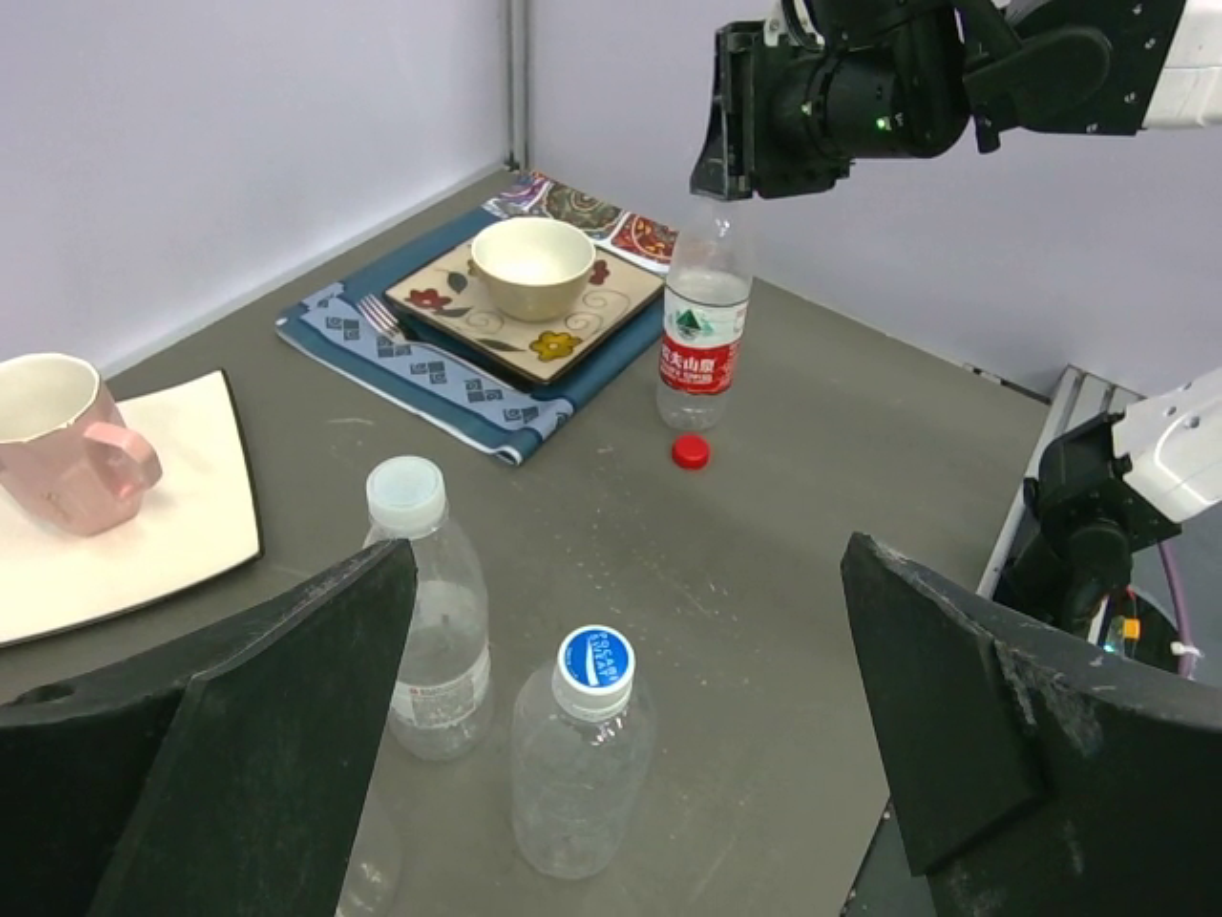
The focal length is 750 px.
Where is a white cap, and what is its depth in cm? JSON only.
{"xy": [405, 488], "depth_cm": 31.1}
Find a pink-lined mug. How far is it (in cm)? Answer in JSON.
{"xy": [79, 469], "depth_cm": 47.8}
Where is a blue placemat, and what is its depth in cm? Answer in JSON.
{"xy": [506, 421], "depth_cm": 65.1}
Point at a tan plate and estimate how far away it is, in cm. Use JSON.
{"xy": [440, 295], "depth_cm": 74.4}
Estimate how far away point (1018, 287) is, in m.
0.747
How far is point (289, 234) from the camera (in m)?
0.782
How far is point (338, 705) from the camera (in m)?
0.113
